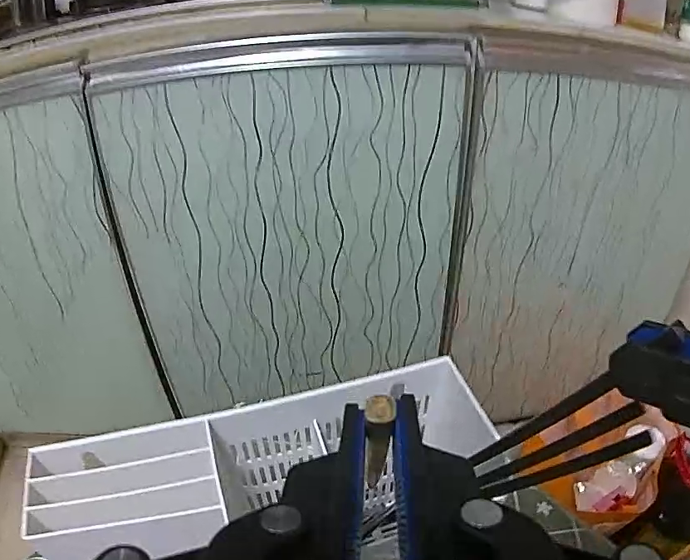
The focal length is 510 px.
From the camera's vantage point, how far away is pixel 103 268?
2.159ft

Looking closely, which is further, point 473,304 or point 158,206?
point 473,304

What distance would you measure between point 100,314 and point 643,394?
0.733 metres

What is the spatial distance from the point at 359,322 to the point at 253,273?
0.573ft

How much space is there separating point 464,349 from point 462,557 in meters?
0.735

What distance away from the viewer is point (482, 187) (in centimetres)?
61.7

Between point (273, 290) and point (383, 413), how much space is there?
0.591 meters

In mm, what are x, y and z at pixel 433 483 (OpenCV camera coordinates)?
(16, 37, 86)

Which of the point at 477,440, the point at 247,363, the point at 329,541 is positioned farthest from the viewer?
the point at 247,363

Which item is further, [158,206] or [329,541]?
[158,206]

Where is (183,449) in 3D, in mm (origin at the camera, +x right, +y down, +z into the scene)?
(-83, 85, 240)

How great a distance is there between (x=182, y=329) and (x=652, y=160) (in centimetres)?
72.4

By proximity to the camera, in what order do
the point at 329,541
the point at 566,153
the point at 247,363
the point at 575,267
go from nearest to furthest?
the point at 329,541 < the point at 566,153 < the point at 575,267 < the point at 247,363

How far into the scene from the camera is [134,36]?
0.493 m

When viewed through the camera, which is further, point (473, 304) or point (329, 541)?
point (473, 304)

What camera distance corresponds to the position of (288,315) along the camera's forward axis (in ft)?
2.407

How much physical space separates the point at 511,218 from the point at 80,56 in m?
0.577

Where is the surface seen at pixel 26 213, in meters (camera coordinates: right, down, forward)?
(-0.435, -0.093, 0.594)

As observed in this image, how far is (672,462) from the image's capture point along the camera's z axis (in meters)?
0.572

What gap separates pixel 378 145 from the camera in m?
0.590

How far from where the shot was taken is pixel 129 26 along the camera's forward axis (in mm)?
503

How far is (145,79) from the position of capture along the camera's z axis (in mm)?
518

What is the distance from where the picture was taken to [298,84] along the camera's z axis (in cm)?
54.1
